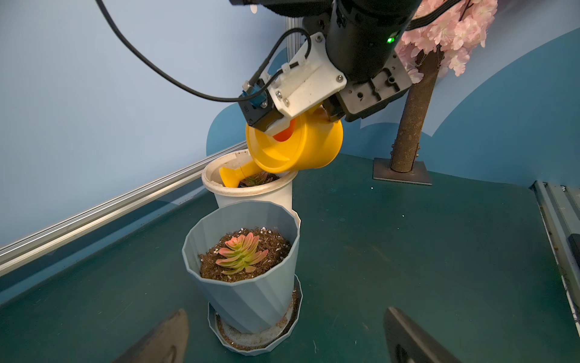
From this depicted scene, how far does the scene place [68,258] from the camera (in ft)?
1.25

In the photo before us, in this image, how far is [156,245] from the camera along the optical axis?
1.342 feet

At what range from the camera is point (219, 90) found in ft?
1.76

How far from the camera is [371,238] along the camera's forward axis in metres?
0.39

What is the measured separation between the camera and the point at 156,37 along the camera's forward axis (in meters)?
0.41

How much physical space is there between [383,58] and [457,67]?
0.40 m

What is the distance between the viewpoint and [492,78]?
0.48m

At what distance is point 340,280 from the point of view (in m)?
0.33

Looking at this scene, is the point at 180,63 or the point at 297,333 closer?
the point at 297,333

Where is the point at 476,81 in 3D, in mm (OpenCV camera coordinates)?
(462, -261, 493)

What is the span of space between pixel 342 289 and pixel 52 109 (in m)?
0.54

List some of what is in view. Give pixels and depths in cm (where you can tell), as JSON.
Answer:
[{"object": "blue ribbed pot", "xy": [251, 298], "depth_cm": 19.7}, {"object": "yellow watering can", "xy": [301, 147], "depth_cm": 22.8}, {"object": "pink-green succulent", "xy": [242, 256], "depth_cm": 24.9}, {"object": "spiky green plant", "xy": [256, 179]}]

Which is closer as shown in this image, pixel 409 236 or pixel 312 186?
pixel 409 236

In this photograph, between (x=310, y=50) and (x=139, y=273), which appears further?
(x=139, y=273)

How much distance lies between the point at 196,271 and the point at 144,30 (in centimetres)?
44.1

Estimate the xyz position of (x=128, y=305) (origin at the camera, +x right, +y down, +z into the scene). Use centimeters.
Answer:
(-24.4, 15.7, 31.2)

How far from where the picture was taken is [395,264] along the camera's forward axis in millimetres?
347

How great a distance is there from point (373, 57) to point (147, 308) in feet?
1.33
